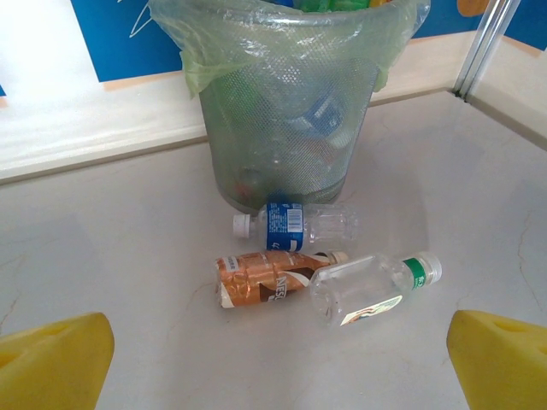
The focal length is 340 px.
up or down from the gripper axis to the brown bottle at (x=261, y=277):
down
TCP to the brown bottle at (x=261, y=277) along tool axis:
225 mm
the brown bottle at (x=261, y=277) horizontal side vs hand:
left
